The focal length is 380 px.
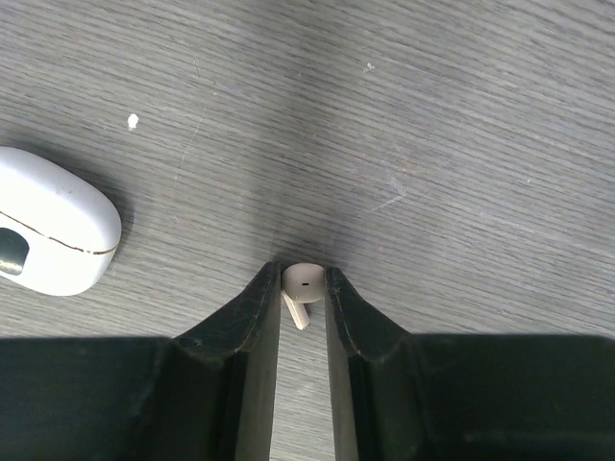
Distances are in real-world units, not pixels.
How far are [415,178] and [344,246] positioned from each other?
3.7cm

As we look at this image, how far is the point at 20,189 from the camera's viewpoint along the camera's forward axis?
117 mm

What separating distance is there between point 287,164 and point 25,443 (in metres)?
0.113

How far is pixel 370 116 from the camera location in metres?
0.126

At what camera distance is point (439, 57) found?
0.387 ft

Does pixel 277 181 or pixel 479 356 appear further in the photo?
pixel 277 181

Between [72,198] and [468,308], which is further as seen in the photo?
[468,308]

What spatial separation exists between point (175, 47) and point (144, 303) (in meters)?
0.102

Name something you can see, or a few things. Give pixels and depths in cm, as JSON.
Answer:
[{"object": "earbud", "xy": [305, 282], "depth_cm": 14.7}]

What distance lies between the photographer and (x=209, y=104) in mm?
125

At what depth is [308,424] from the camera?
0.611ft

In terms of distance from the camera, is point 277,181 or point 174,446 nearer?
point 174,446

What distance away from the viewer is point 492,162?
0.430 ft

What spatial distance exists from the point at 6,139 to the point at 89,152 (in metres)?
0.029

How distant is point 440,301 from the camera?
0.508 feet

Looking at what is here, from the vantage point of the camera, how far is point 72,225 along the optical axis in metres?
0.121

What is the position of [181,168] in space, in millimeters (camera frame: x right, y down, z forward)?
(-46, -22, 135)

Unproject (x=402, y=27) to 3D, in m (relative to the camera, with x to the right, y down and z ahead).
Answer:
(0.029, -0.062, 0.115)
